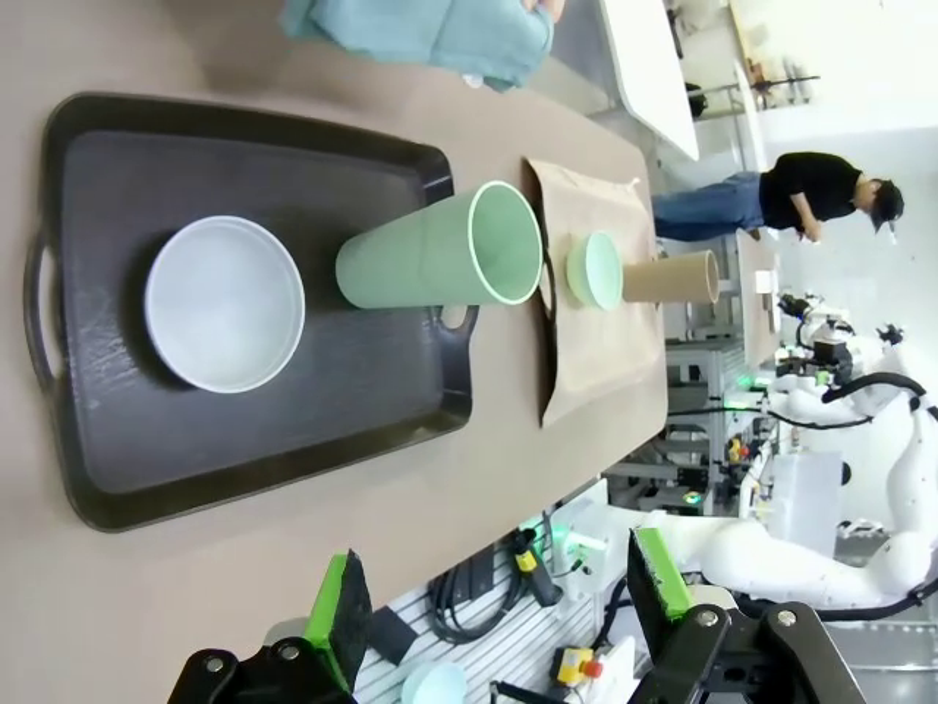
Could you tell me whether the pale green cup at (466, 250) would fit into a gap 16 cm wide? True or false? true
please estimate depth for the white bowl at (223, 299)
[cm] 35.8 cm
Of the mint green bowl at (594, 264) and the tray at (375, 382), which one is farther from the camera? the mint green bowl
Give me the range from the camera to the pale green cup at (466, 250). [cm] 34.0 cm
